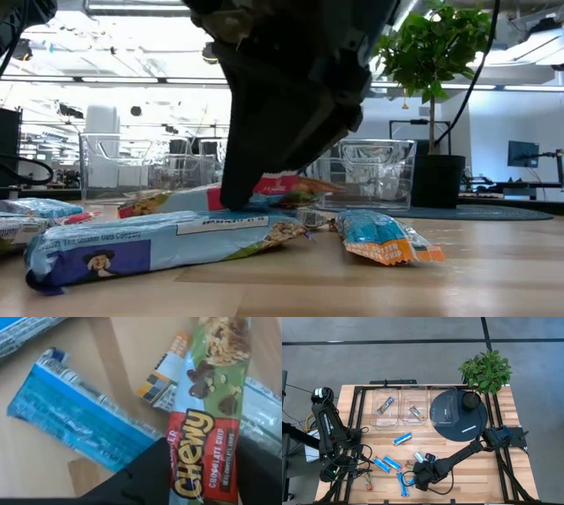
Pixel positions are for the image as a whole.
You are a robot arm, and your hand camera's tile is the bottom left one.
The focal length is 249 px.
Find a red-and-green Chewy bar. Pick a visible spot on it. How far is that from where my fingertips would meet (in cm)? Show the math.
Where the fingertips would meet: pixel (202, 447), depth ≈ 10.9 cm
Red-and-green Chewy bar: pixel (209, 403), depth ≈ 9.9 cm
Forward = object depth - fingertip depth = 9.9 - 10.9 = -1.0 cm
Right of the fingertips ≈ 0.2 cm
Down from the fingertips ≈ -1.9 cm
Total distance = sqrt(forward^2 + right^2 + down^2) = sqrt((-1.0)^2 + 0.2^2 + (-1.9)^2) = 2.2 cm
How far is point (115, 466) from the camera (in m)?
0.113
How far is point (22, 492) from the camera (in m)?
0.130
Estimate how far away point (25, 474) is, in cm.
13.1
